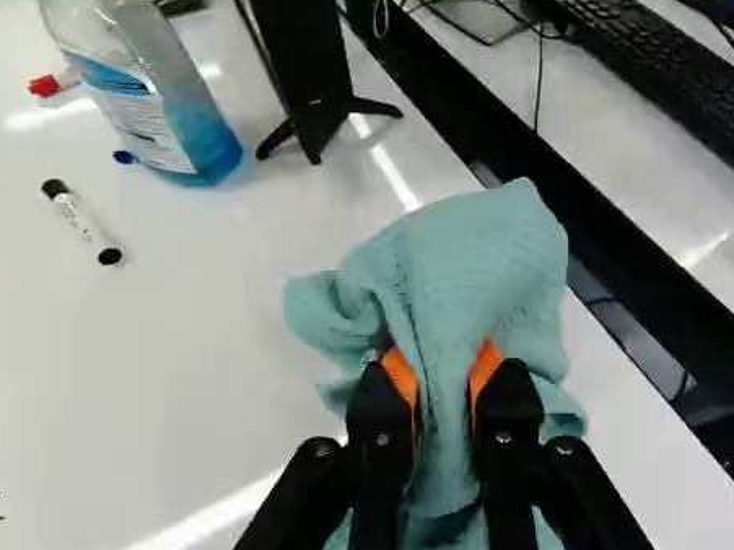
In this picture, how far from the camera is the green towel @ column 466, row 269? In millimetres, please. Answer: It's about 136 millimetres away.
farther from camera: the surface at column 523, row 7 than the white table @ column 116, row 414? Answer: Yes.
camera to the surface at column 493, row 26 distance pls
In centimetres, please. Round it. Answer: About 48 centimetres.
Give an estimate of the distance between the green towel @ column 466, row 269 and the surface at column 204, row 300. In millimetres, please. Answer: Somewhere around 251 millimetres.
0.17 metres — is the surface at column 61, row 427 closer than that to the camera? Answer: No.
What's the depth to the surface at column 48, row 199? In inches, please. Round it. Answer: 16 inches or so.
